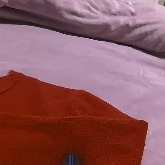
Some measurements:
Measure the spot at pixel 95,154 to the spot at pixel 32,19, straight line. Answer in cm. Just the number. 58.5
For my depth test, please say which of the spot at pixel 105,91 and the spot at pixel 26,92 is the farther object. spot at pixel 105,91
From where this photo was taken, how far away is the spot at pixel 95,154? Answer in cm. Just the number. 15.0
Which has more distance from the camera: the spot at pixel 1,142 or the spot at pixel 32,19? spot at pixel 32,19
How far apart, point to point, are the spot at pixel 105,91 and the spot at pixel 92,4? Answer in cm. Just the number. 49.0
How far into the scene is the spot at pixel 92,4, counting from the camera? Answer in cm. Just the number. 66.1
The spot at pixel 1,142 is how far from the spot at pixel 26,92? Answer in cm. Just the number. 8.7
